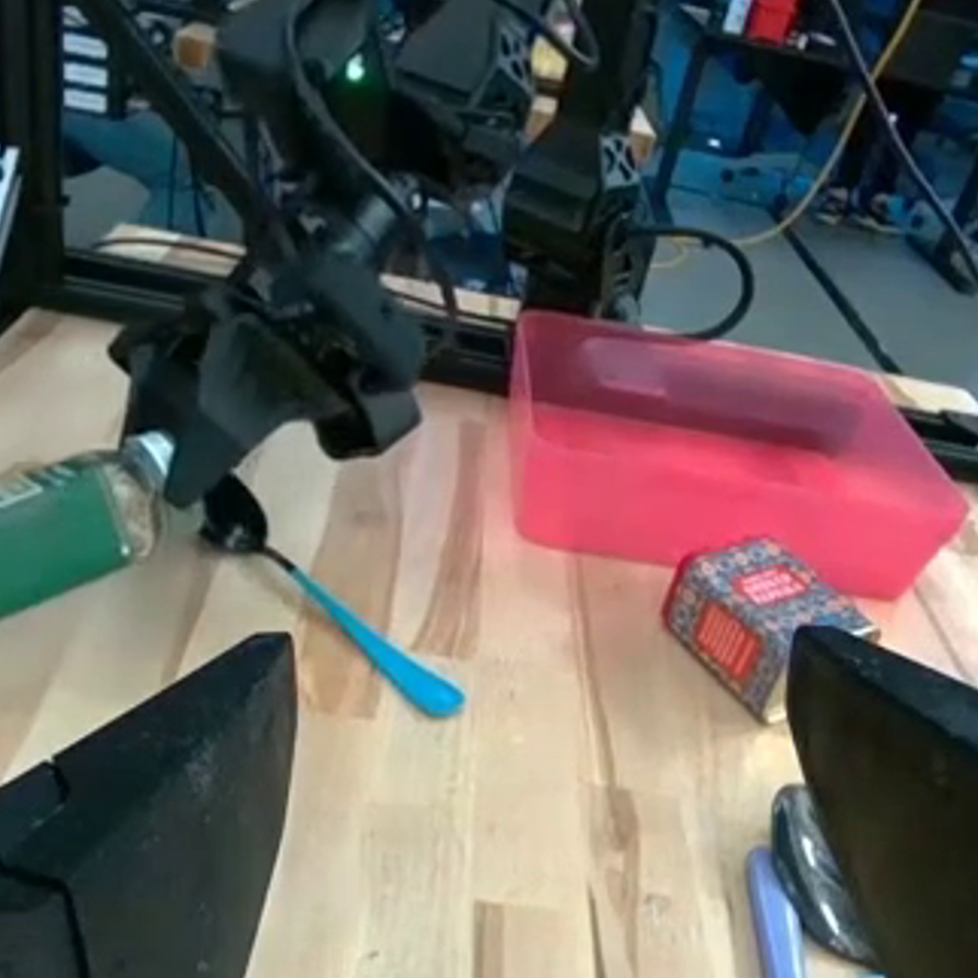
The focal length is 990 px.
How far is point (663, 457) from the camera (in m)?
0.659
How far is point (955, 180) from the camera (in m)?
4.019
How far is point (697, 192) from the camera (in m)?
4.382
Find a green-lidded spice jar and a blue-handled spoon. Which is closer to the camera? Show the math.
Green-lidded spice jar: at (13, 542), depth ≈ 38.4 cm
Blue-handled spoon: at (238, 520), depth ≈ 48.9 cm
Compare the depths: 38.4 < 48.9
Closer: green-lidded spice jar
